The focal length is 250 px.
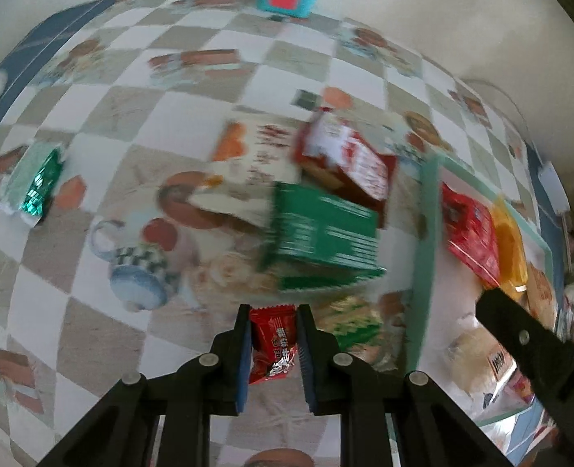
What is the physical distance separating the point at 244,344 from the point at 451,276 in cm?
19.2

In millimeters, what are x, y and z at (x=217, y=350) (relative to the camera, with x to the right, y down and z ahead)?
(-24, 42, 81)

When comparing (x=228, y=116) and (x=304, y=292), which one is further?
(x=228, y=116)

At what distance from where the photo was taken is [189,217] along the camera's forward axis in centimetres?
15.7

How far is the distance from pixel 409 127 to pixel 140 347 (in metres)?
0.30

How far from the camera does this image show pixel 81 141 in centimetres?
15.1

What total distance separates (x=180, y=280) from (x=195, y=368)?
8.7 centimetres

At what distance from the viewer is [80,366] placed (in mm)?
111

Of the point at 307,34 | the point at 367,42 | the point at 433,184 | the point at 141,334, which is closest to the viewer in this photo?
the point at 141,334

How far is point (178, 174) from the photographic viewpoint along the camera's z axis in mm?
163

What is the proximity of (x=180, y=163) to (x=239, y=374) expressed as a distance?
148mm

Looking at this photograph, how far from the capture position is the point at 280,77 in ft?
0.68

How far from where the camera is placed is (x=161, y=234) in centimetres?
15.0

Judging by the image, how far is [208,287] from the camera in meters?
0.15

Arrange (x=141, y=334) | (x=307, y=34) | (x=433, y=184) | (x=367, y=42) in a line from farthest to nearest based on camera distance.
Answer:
1. (x=367, y=42)
2. (x=307, y=34)
3. (x=433, y=184)
4. (x=141, y=334)

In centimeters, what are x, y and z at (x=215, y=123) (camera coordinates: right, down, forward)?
(-5.5, -8.7, 18.0)

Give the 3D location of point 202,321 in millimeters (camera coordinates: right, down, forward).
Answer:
(-51, 53, 142)

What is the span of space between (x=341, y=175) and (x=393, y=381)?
0.12 meters

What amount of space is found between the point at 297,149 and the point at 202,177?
0.07 metres

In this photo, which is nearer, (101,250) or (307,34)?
(101,250)

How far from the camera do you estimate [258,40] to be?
0.724 feet

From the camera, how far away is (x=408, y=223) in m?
0.19

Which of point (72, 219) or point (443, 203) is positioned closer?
point (72, 219)
